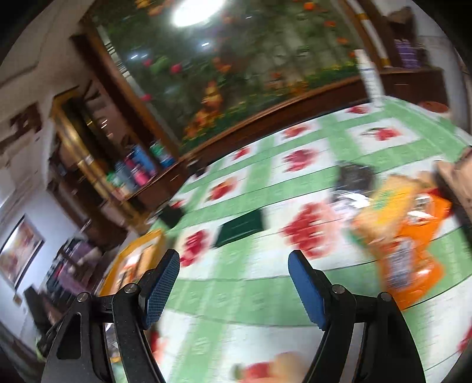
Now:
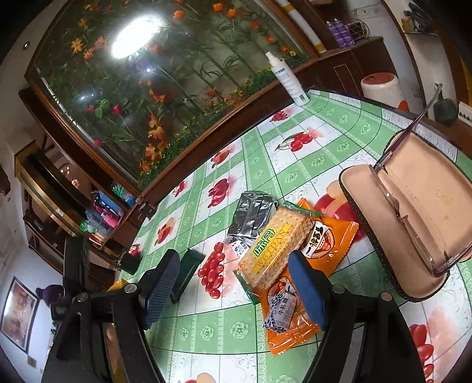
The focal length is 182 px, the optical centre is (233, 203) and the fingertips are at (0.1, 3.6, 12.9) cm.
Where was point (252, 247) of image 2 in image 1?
[368, 205]
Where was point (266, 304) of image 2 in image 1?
[386, 261]
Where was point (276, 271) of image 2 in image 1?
[396, 228]
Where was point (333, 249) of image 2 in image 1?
[433, 220]
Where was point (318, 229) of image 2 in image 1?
[422, 200]
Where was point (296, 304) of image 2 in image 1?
[412, 262]
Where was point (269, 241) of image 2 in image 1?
[389, 200]
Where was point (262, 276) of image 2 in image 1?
[386, 230]
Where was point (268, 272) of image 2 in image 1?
[393, 227]
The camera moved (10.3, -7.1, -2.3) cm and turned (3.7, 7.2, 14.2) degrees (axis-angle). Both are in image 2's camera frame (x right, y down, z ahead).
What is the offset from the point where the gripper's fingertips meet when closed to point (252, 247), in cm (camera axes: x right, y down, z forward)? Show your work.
Same point in image 1: (368, 205)
Lens distortion: too large to triangulate
Depth by eye ≈ 20.0 cm
Right of the camera ≈ 2.2 cm
Down from the camera ≈ 5.0 cm
Offset = (right, down, depth) − fingertips = (2.2, 5.0, 20.0) − (0.1, 3.6, 12.9) = (2.1, 1.4, 7.1) cm
Between the fingers? no
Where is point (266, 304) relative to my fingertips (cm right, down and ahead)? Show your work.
Same point in image 1: (386, 261)
Lens distortion: too large to triangulate
Depth by eye ≈ 15.5 cm
Right of the camera ≈ 3.3 cm
Down from the camera ≈ 9.9 cm
Offset = (right, down, depth) − fingertips = (3.3, 9.9, 15.5) − (0.1, 3.6, 12.9) = (3.2, 6.3, 2.6) cm
Between the fingers? no
